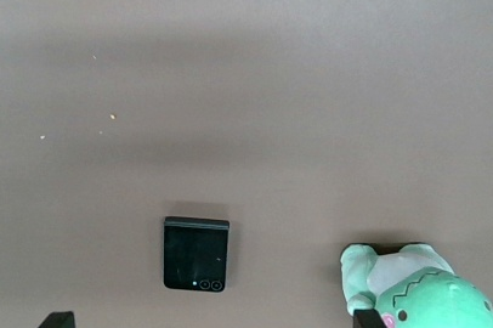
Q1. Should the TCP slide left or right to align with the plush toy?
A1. From what I can see, right.

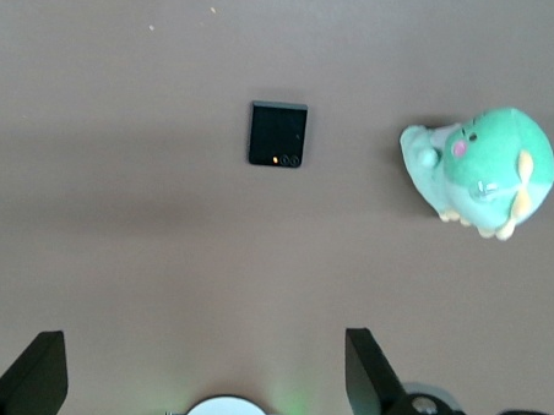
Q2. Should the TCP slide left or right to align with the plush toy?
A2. From what I can see, right.

